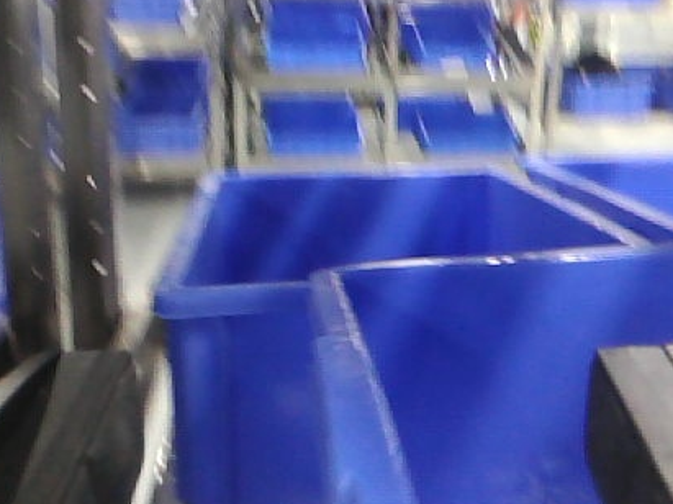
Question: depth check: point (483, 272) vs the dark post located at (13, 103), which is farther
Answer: The dark post located at (13, 103) is further away.

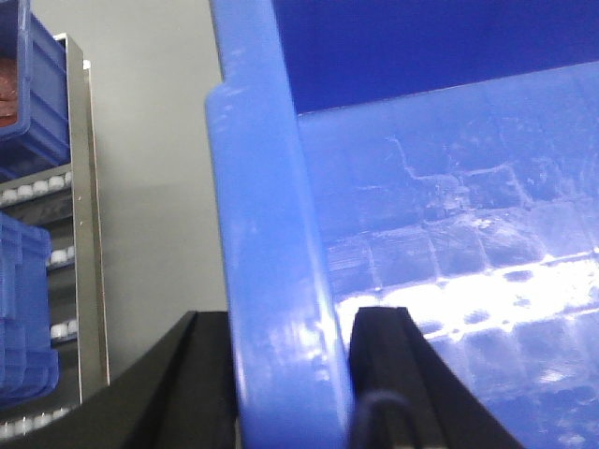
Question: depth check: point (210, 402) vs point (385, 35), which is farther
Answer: Point (385, 35) is further away.

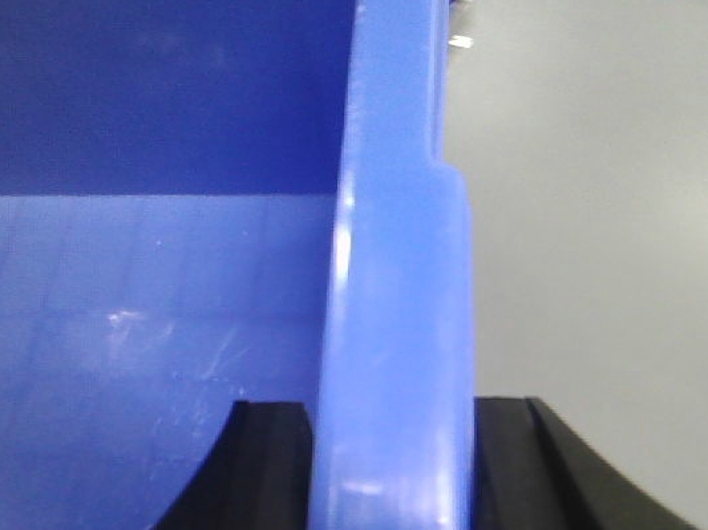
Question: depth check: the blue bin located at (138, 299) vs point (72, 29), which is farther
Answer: The blue bin located at (138, 299) is further away.

